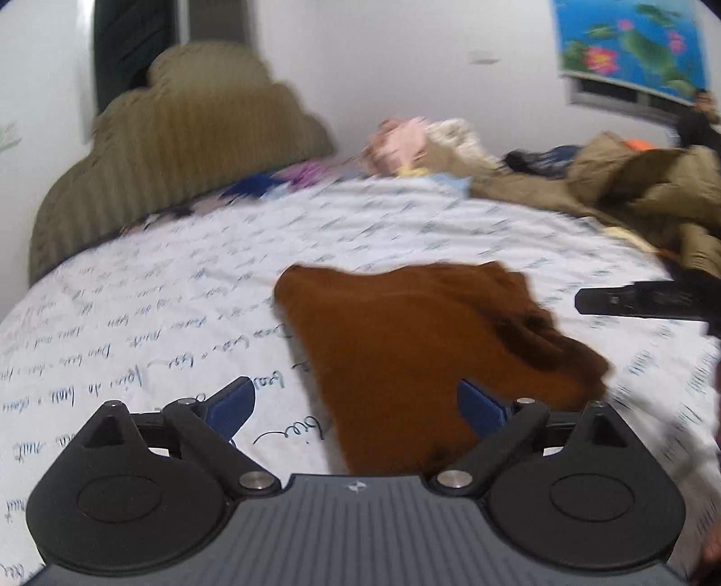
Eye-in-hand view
Depth reading at the white bed sheet @ column 134, row 325? -> 0.353 m.
Figure out whether the brown garment @ column 418, row 355 or point column 115, row 419 is nearer the camera. -> Point column 115, row 419.
Q: distance between the ribbed olive headboard @ column 180, row 166 and point column 611, row 424? -> 1.588 m.
How far is the ribbed olive headboard @ column 180, row 166 from me, looking through this camera? -> 1.252 m.
Which is closer: point column 400, row 77, point column 538, row 106? -> Point column 538, row 106.
